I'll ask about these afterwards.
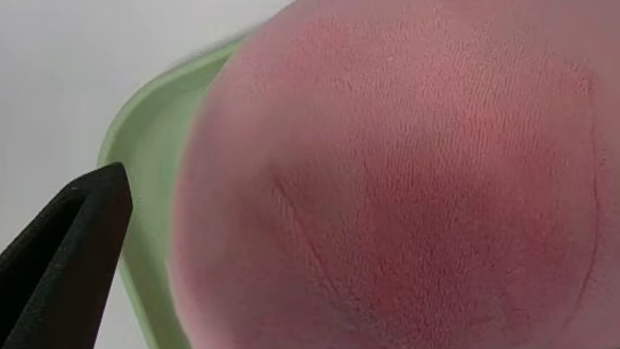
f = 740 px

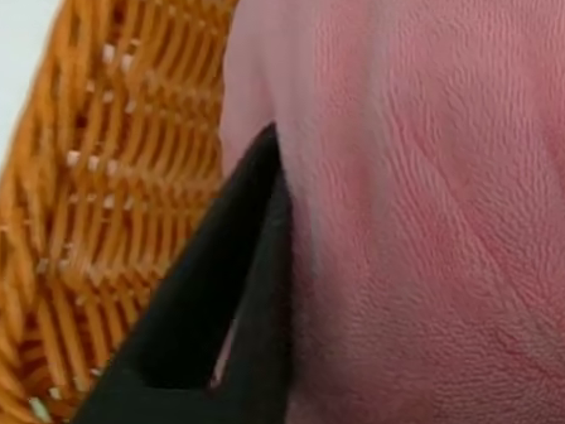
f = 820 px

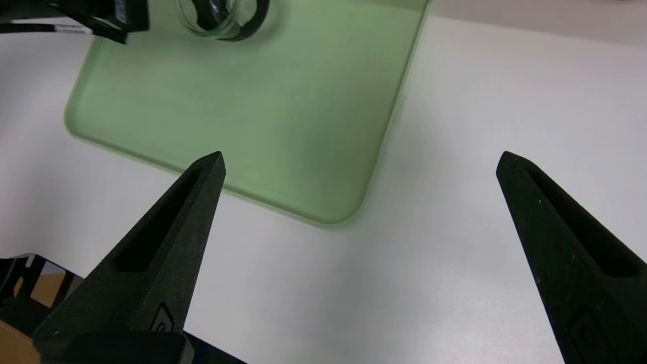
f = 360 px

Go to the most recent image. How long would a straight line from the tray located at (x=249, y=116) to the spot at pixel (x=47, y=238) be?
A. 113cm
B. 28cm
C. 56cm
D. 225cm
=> B
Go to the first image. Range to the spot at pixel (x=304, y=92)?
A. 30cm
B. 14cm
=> B
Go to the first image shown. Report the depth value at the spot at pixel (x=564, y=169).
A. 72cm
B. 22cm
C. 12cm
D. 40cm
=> C
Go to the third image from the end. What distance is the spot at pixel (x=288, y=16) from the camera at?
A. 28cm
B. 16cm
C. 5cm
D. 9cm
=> B
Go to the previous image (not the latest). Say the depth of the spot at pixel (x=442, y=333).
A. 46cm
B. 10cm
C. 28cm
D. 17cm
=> B
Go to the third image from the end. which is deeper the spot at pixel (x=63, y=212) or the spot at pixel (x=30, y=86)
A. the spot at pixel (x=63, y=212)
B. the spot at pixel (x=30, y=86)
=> B
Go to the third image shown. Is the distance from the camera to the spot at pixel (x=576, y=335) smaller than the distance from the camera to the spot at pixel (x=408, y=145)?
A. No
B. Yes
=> B
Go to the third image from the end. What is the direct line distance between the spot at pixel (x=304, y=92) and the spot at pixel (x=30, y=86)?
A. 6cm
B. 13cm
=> B
